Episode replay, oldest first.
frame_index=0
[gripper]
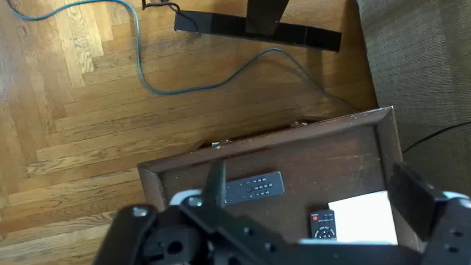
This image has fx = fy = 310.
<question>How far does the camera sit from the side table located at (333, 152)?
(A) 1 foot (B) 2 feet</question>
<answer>(B)</answer>
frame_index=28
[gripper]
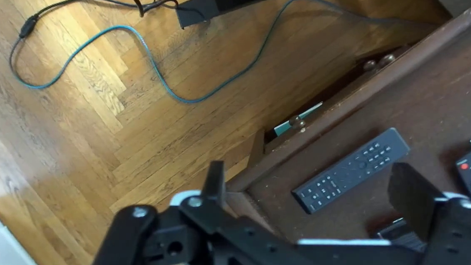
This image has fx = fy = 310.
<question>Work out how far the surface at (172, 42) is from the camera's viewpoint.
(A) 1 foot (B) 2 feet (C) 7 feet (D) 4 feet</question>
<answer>(D)</answer>
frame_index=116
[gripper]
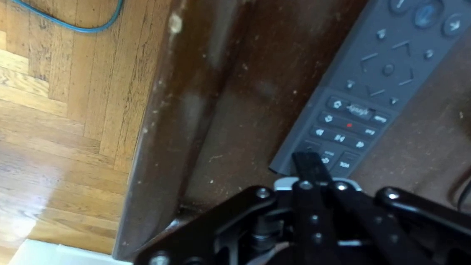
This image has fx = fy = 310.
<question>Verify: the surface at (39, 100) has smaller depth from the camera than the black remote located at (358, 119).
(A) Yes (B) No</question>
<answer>(B)</answer>
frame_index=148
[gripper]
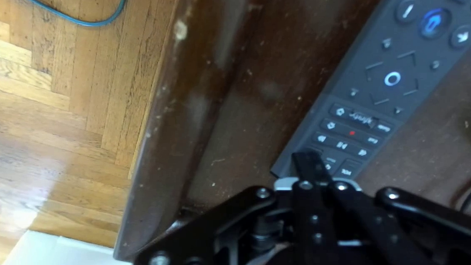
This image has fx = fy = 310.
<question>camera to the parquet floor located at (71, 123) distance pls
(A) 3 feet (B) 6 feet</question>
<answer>(A)</answer>
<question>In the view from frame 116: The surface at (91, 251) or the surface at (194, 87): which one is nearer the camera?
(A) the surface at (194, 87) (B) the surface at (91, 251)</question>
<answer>(A)</answer>
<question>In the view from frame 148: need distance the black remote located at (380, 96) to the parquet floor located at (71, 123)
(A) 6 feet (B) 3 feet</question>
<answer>(B)</answer>
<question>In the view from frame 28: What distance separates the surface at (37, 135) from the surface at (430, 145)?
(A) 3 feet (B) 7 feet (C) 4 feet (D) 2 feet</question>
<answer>(C)</answer>
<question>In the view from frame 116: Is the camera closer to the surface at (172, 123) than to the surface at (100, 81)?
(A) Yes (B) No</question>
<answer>(A)</answer>
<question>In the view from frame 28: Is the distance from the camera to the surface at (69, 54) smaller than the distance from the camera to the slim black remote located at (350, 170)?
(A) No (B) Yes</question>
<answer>(A)</answer>
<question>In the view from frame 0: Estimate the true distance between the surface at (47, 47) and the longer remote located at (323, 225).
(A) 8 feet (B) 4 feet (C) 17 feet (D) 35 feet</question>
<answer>(B)</answer>
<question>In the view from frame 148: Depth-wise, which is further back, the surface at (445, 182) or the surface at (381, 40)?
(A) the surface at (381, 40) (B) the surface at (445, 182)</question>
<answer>(B)</answer>
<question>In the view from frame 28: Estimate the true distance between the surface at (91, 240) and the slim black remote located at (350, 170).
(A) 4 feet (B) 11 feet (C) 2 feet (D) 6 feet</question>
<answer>(A)</answer>
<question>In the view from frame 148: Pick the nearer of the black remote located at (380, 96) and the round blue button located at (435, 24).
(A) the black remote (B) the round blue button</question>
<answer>(B)</answer>
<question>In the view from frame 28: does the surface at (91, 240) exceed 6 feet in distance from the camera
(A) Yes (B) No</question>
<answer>(B)</answer>
